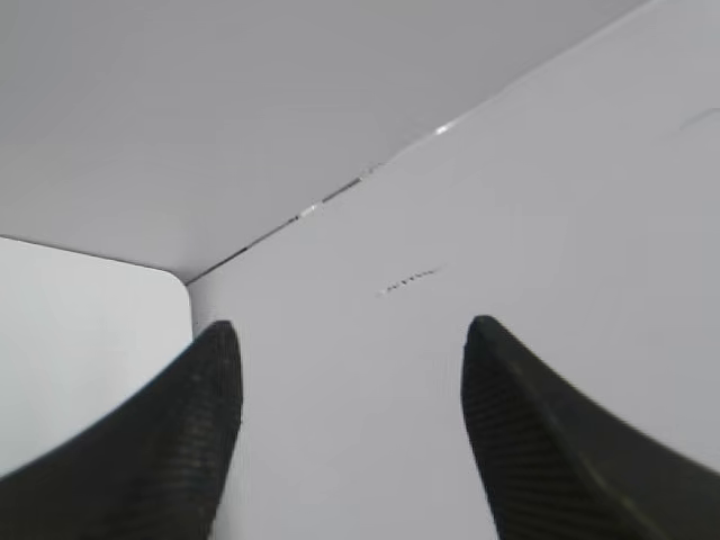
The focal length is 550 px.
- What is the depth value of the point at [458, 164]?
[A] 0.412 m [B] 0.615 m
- A
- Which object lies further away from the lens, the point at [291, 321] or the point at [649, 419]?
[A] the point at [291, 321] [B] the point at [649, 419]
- A
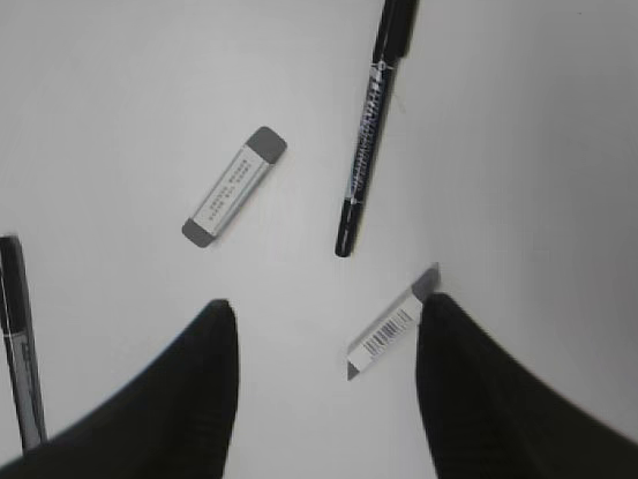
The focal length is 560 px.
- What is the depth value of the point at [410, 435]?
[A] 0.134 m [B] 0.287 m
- B
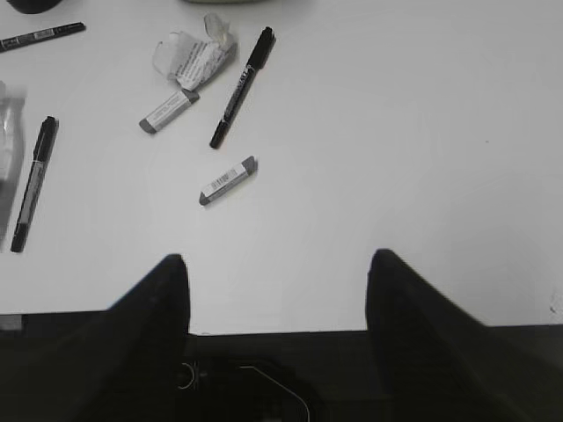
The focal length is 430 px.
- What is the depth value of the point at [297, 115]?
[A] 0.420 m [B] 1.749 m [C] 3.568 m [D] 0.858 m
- A
